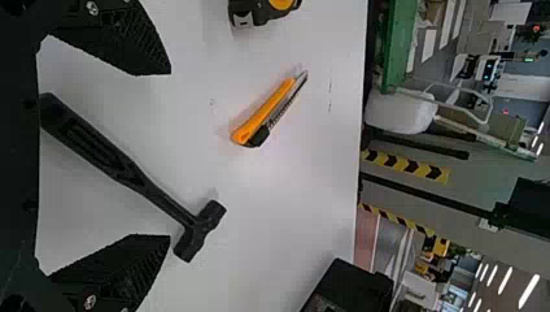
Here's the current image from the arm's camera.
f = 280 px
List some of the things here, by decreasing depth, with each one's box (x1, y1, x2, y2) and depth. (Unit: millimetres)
- white plastic container: [365, 87, 438, 135], 2333 mm
- orange utility knife: [231, 70, 309, 147], 337 mm
- black hammer: [39, 94, 226, 263], 187 mm

